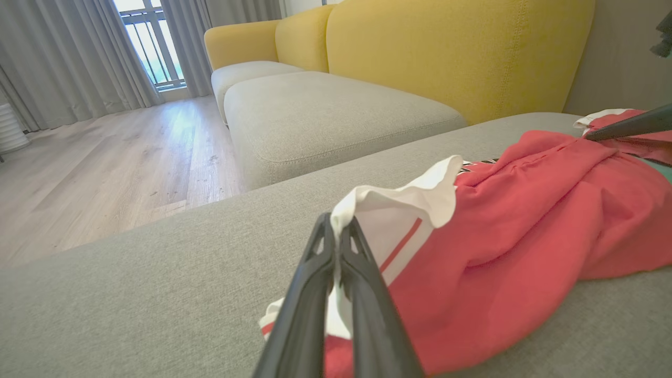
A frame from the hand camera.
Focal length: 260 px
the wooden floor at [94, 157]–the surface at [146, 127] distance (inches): 22.9
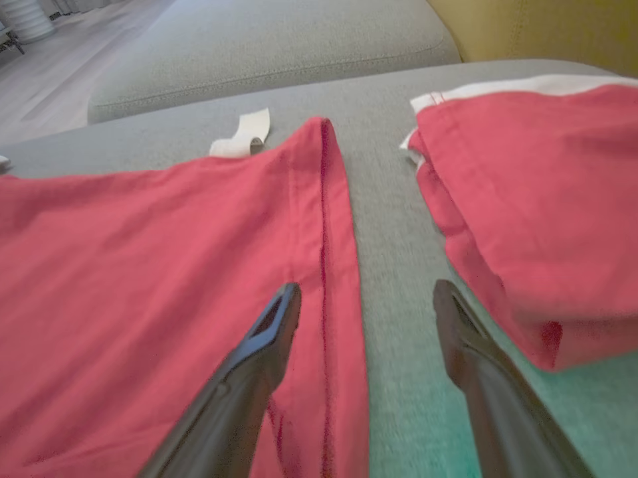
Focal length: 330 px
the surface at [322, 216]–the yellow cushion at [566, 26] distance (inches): 15.9
